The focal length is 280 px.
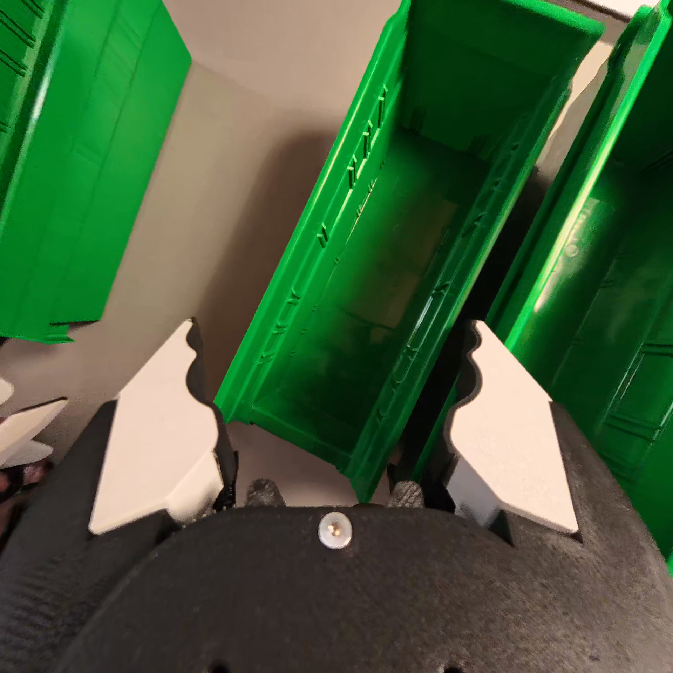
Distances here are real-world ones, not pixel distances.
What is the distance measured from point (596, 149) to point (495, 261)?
0.118m

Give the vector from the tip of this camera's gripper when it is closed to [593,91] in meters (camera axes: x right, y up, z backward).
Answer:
(0.146, 0.123, -0.006)

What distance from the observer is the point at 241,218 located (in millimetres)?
265

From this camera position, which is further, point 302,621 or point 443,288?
point 443,288

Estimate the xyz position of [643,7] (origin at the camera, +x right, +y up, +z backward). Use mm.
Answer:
(146, 156, -134)

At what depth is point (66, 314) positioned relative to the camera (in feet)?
0.782

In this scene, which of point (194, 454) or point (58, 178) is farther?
point (58, 178)

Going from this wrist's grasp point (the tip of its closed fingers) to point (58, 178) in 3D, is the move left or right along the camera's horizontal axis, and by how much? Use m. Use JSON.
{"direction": "left", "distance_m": 0.190}

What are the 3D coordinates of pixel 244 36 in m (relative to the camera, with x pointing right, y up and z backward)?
(-0.085, 0.276, -0.260)

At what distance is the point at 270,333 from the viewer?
182 mm

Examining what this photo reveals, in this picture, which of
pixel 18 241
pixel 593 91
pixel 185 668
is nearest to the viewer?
pixel 185 668

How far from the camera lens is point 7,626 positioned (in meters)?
0.042

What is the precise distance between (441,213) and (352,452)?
8.30 inches

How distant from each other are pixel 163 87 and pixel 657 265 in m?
0.402

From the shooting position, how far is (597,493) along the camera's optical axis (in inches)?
2.42

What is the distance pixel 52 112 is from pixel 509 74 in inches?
11.27

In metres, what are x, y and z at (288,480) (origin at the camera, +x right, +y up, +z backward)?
(-0.046, -0.136, -0.267)

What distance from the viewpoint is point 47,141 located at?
0.181 metres

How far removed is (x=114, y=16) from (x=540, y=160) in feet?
1.072

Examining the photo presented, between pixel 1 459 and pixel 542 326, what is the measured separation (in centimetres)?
40.9

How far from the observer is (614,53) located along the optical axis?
147mm

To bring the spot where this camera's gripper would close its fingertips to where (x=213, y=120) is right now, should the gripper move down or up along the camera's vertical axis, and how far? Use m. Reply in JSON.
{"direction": "up", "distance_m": 0.188}

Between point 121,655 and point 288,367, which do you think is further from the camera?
point 288,367

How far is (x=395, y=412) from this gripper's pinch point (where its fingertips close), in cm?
7.0

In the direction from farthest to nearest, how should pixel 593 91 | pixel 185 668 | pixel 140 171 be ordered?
1. pixel 140 171
2. pixel 593 91
3. pixel 185 668

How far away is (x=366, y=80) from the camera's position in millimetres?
156

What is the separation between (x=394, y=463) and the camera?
0.212 metres
